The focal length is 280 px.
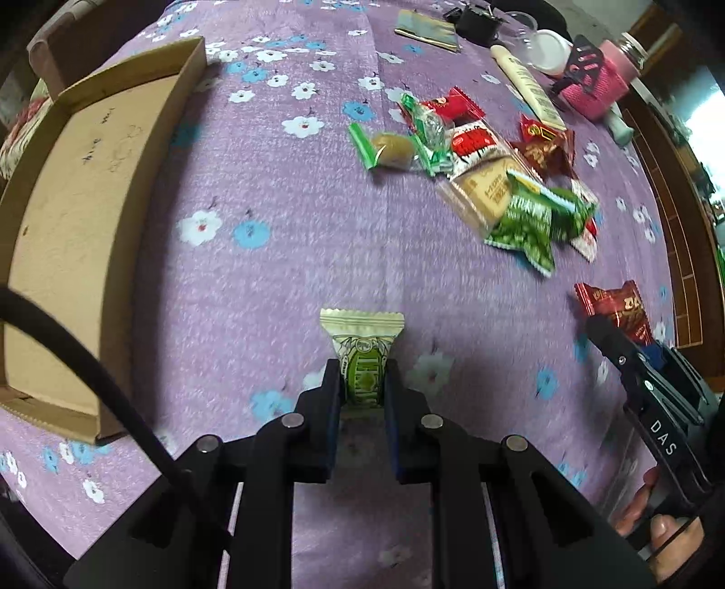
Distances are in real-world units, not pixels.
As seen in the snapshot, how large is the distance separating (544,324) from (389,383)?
12.7 cm

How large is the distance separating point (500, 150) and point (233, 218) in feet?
0.622

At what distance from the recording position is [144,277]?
0.396 feet

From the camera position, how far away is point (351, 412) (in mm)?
111

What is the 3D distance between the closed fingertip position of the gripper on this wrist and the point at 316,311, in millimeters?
35

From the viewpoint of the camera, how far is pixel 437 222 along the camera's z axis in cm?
15.6

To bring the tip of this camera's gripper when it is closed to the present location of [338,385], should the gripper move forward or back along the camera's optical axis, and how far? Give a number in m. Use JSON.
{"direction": "back", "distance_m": 0.033}

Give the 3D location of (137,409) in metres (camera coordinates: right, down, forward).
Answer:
(-0.119, 0.059, 0.105)

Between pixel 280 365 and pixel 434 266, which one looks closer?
pixel 280 365

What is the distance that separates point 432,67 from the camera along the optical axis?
0.639 feet

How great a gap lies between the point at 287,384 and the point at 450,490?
0.093 meters

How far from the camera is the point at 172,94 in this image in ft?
0.371

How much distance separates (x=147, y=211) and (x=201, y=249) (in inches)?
2.01

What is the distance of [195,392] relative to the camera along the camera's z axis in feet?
0.377

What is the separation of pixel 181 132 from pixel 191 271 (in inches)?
4.41

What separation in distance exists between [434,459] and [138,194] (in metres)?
0.176

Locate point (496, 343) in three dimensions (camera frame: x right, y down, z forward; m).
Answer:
(0.079, 0.026, 0.146)

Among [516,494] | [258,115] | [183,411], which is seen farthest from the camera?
[258,115]

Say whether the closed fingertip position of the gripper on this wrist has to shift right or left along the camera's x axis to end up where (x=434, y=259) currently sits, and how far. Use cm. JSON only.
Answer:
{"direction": "right", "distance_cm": 4.2}

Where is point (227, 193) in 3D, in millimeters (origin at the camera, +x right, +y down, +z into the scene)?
(-76, -60, 139)

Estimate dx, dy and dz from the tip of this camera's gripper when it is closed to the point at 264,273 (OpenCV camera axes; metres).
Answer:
(-0.047, -0.047, 0.003)

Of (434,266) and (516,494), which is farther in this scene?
(434,266)

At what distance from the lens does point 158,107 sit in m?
0.105

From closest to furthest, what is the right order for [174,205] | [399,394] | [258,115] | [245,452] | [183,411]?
[245,452] < [399,394] < [183,411] < [174,205] < [258,115]

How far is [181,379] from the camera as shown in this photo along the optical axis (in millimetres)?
115

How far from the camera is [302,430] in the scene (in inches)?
2.77

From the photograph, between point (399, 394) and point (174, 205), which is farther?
point (174, 205)
